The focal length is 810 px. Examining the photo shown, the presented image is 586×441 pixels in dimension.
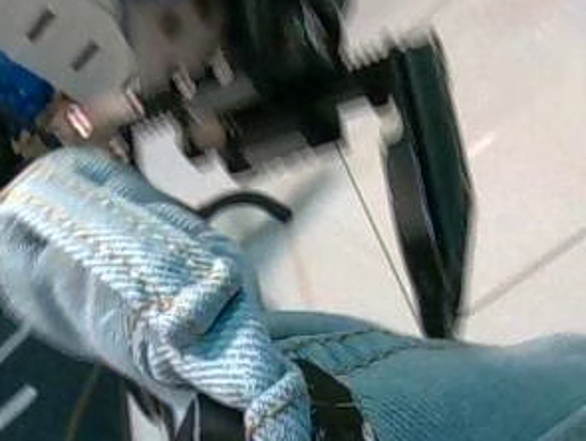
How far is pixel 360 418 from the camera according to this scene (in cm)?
8.9

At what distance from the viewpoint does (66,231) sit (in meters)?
0.112

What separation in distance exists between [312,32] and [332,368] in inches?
4.29

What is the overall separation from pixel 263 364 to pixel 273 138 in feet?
0.466

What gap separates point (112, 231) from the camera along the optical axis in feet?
0.349

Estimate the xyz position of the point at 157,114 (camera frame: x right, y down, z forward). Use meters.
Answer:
(-0.036, -0.028, 0.215)

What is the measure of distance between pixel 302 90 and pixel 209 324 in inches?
5.08

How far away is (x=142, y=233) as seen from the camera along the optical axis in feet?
0.342

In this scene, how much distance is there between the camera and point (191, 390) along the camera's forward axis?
9.3 cm

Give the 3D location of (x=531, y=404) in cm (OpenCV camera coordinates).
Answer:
(4.1, 3.2, 14.1)

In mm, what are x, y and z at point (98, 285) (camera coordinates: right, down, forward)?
(-26, 9, 106)

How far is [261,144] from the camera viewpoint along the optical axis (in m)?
0.227

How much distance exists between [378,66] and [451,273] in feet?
0.188

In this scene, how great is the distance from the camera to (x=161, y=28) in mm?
201

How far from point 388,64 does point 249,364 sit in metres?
0.143

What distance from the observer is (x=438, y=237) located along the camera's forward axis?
0.208 metres

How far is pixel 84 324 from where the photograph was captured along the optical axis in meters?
0.113
